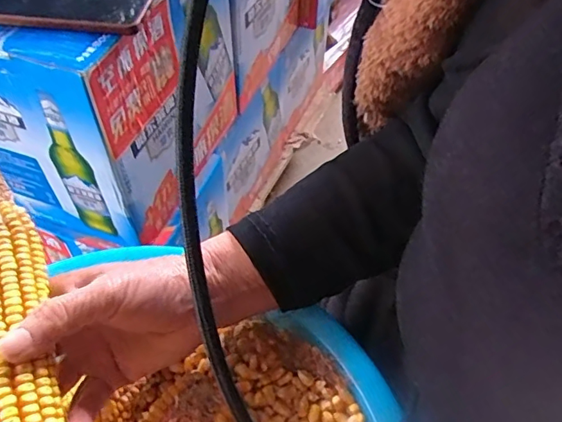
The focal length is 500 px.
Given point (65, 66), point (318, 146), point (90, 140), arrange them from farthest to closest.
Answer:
1. point (318, 146)
2. point (90, 140)
3. point (65, 66)

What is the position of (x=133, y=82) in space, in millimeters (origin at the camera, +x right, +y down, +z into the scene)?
(-146, -127, 489)

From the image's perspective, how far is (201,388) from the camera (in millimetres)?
302

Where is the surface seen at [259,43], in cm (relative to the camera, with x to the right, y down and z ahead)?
(-3.3, -25.2, 75.1)

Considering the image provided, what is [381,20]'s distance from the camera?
279mm

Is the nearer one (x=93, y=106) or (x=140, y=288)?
(x=140, y=288)

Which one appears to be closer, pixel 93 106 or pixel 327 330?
pixel 327 330

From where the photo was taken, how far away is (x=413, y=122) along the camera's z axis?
1.074ft

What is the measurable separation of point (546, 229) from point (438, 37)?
0.147 meters

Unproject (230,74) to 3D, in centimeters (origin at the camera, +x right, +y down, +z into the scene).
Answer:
(-7.0, -18.7, 68.7)

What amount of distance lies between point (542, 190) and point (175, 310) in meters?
0.203

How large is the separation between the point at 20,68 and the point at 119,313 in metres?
0.280

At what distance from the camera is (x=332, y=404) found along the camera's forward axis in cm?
32.3

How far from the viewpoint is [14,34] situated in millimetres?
441

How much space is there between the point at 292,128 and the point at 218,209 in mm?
436

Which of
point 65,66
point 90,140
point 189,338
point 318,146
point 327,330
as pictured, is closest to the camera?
point 189,338

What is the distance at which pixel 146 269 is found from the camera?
0.295 metres

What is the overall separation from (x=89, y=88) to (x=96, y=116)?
0.032 metres

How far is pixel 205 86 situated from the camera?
0.630m

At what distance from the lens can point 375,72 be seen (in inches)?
12.34

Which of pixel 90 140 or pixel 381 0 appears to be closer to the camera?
pixel 381 0

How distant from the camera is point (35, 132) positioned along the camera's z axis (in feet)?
1.637

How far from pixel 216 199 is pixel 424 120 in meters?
0.463
